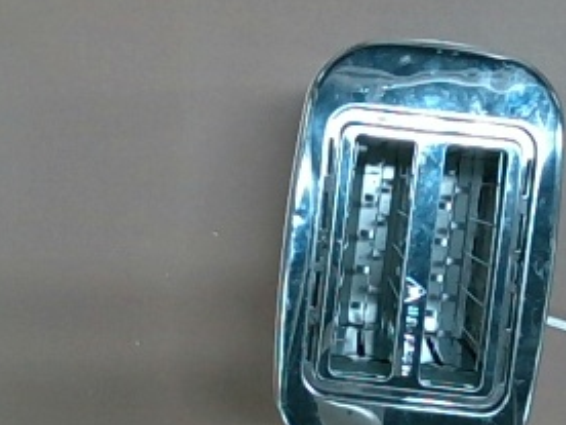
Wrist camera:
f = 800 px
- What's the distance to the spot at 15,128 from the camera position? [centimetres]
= 65.4
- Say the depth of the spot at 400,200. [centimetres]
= 58.6
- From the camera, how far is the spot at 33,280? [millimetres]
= 658
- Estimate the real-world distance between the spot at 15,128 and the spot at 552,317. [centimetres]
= 45.6
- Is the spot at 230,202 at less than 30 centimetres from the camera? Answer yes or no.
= No
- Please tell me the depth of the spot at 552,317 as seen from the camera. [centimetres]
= 61.7
